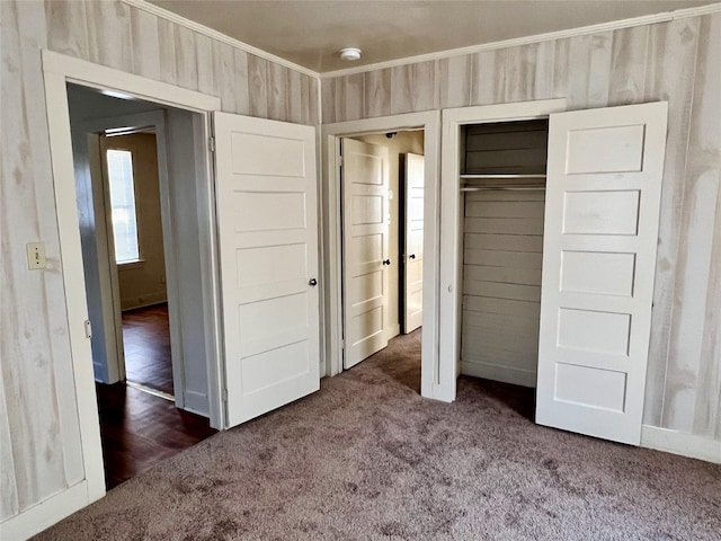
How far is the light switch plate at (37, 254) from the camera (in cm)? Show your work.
Endpoints: (36, 241), (36, 270)
Actual size ≈ 12.7 cm
Apparent size = 270 − 241 = 29 px
Focal length ≈ 470 px
Distance = focal length × actual size ÷ apparent size = 470 × 12.7 ÷ 29 = 205.8 cm
